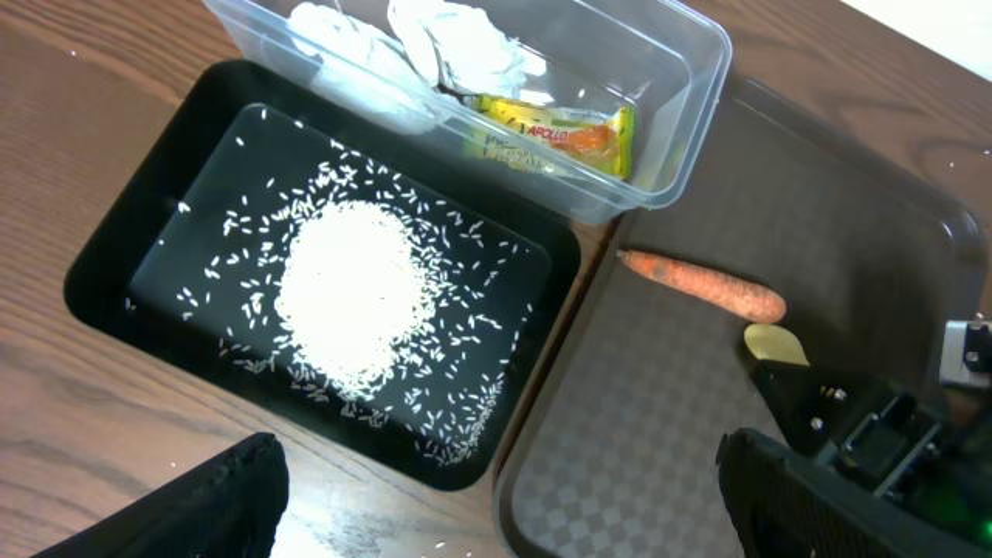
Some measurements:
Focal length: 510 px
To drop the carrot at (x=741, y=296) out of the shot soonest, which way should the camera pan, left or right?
left
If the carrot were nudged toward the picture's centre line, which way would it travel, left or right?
left
